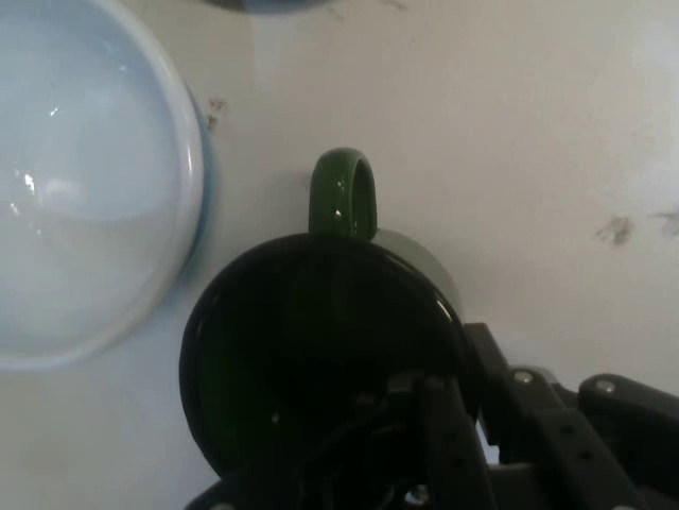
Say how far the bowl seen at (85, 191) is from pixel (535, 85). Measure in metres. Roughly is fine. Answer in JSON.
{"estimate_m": 0.19}
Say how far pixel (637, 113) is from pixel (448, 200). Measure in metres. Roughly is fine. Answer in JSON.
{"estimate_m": 0.08}
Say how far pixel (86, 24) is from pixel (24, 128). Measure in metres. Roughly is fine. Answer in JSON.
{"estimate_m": 0.07}
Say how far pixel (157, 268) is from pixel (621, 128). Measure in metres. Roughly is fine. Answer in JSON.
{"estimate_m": 0.18}
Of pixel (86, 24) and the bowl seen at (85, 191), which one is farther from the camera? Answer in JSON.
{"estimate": "bowl seen at (85, 191)"}
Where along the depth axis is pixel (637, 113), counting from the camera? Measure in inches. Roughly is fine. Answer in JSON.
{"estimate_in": 10}
